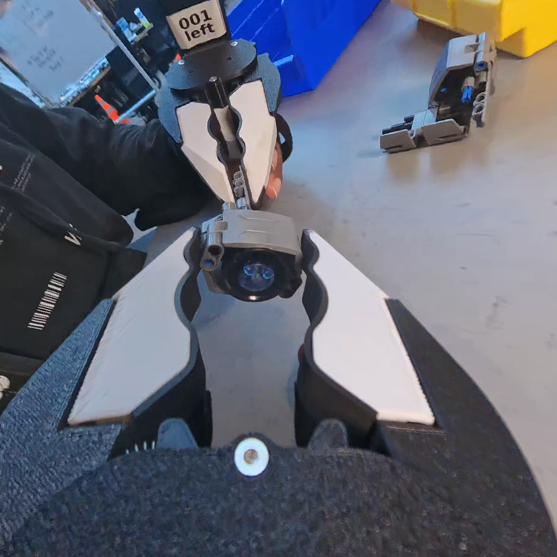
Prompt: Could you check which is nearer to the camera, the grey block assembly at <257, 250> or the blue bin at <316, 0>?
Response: grey block assembly

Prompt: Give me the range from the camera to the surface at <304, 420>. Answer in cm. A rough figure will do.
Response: 17

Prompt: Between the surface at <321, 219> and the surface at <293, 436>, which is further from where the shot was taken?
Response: surface at <321, 219>

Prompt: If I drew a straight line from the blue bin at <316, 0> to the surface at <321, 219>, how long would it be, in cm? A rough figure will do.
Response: 29

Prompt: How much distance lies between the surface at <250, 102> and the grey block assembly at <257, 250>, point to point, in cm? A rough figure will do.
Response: 13

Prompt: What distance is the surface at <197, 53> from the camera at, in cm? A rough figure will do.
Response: 23

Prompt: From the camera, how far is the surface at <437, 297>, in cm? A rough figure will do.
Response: 17

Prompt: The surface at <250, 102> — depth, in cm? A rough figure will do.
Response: 20

